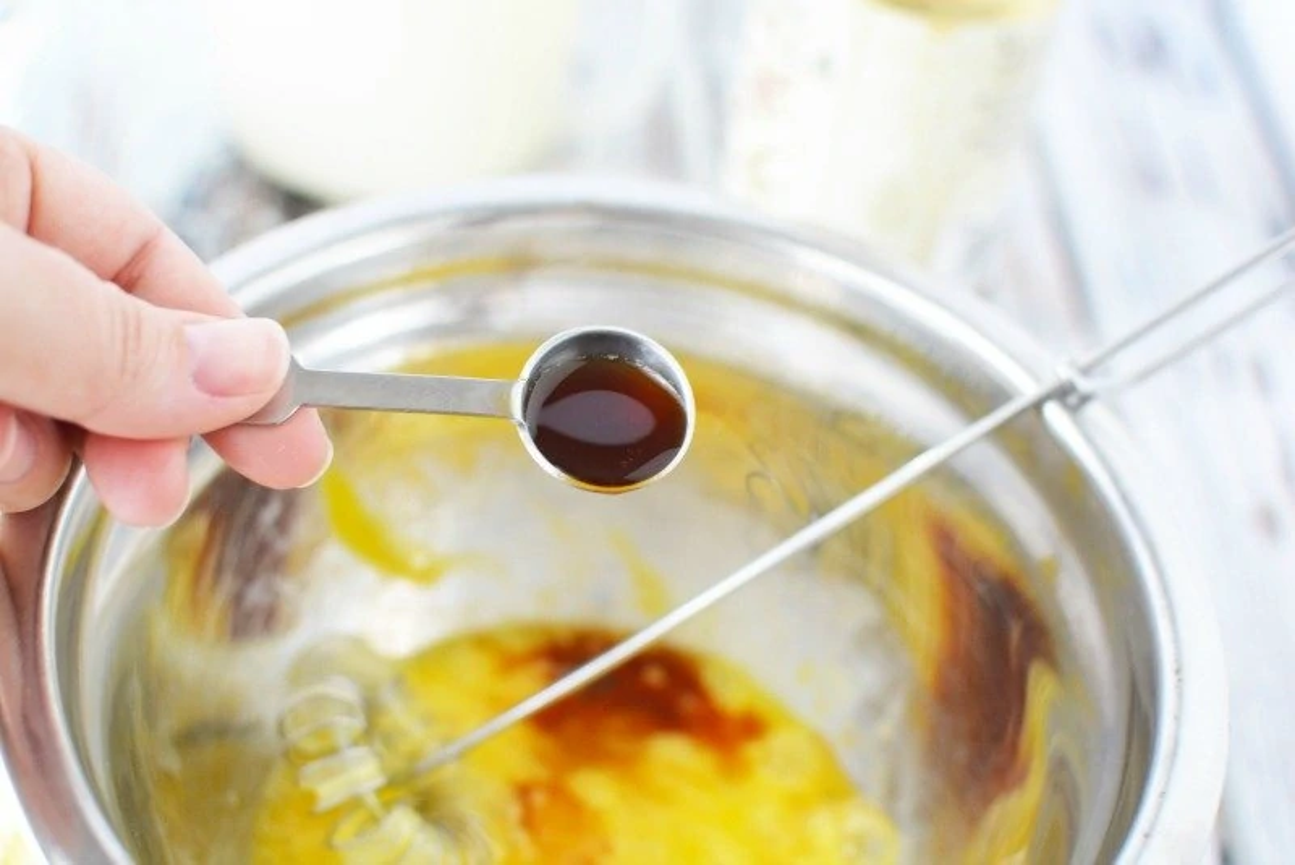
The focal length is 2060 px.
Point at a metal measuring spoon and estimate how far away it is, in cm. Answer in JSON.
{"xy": [551, 405], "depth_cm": 31.2}
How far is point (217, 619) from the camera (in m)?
0.34
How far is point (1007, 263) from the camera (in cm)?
46.5
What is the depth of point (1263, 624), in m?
0.40
